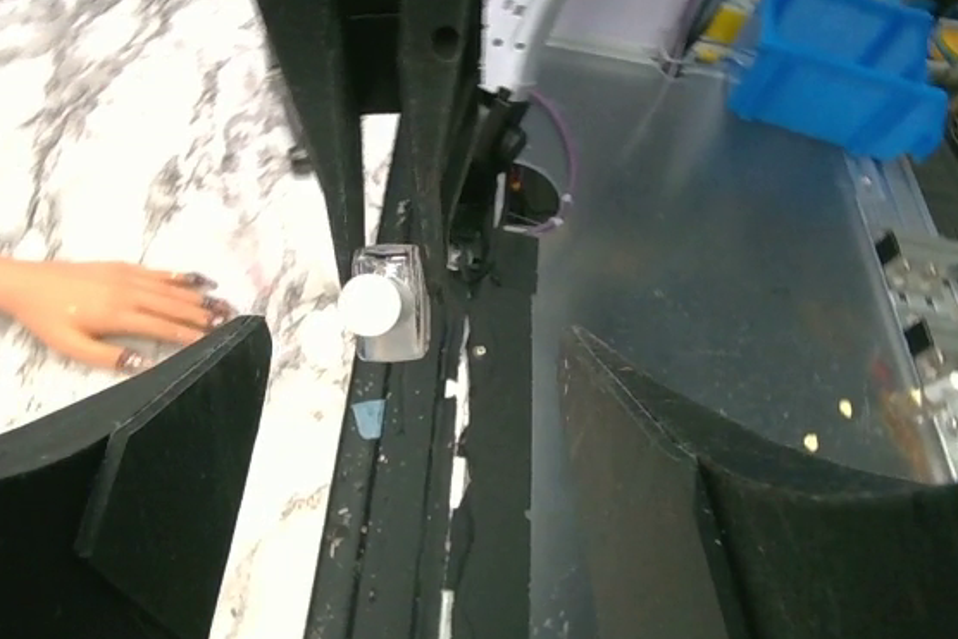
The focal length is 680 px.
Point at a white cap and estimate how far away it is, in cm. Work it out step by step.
Position in the image: (371, 302)
Endpoints: (338, 305), (402, 305)
Apparent span = 402 - 338 = 64 px
Real span ≈ 1.6 cm
Distance from the camera = focal length · real span / apparent span = 680 · 1.6 / 64 = 17.0 cm
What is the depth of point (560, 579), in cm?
49.3
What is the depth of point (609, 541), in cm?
10.1
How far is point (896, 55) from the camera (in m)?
0.828
